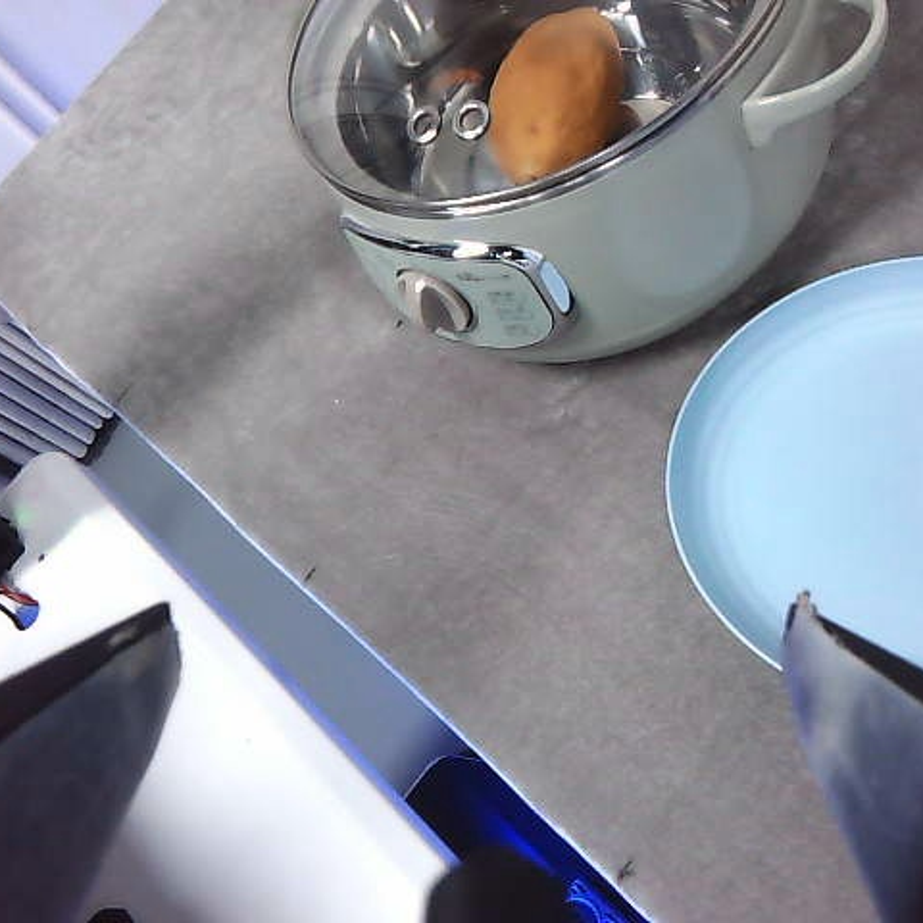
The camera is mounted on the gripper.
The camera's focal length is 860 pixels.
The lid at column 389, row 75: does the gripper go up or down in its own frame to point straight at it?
up
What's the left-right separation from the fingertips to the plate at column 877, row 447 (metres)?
right by 0.170 metres
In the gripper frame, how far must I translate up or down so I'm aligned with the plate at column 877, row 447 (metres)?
down by 0.059 metres
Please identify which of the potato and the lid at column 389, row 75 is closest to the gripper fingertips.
the potato
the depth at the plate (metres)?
0.376 metres
